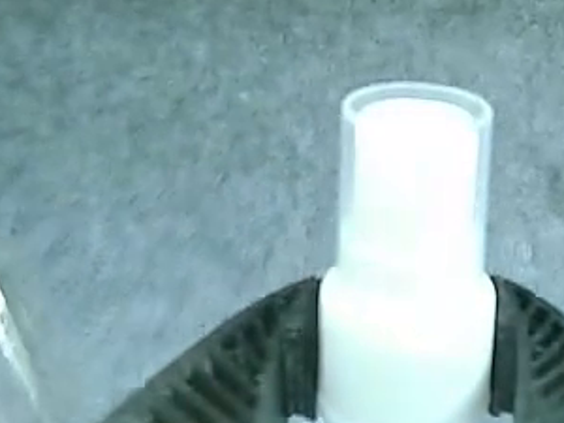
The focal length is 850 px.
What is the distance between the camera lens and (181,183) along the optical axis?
11.30 inches

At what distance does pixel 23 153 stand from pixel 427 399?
0.674 feet

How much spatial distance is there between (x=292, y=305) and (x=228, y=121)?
0.172m

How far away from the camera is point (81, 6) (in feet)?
0.958

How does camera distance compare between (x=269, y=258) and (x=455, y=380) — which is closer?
(x=455, y=380)

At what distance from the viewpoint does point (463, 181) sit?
112 millimetres

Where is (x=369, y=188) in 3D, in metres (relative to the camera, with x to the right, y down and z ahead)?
(0.012, -0.003, 0.115)

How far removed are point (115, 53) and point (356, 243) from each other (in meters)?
0.192

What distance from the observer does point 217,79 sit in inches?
11.41

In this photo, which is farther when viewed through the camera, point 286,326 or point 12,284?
point 12,284

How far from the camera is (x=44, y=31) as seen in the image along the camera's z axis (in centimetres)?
29.1

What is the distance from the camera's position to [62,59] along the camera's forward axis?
29.0 centimetres

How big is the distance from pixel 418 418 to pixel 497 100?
0.634 feet

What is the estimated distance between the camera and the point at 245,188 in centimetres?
28.7

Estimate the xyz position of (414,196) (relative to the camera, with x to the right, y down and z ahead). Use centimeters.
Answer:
(1.8, -0.2, 11.2)

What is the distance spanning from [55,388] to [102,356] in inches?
0.65

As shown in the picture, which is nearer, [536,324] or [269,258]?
[536,324]

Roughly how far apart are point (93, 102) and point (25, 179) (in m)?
0.032

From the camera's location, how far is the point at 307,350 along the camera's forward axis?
121mm

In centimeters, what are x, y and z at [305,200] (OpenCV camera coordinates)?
(0.8, -0.4, 28.7)

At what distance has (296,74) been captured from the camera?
290 mm
